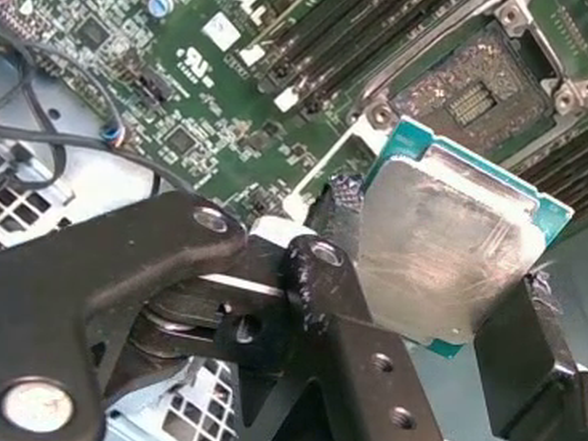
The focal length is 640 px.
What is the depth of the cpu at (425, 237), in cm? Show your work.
Actual size: about 4.0 cm
Opposite edges: (362, 203), (510, 283)
Apparent size = sqrt((510 - 362)^2 + (283 - 203)^2) = 168 px
Depth = focal length * actual size / apparent size = 640 * 4.0 / 168 = 15.2 cm
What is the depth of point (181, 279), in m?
0.095
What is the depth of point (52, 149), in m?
0.298
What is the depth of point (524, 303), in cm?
14.4
